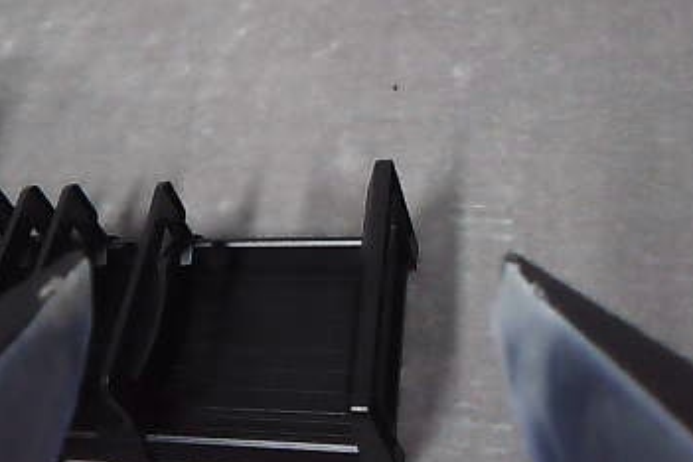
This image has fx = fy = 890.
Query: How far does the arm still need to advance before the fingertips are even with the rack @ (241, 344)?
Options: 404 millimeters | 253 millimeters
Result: 253 millimeters
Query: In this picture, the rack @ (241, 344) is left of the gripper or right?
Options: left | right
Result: left
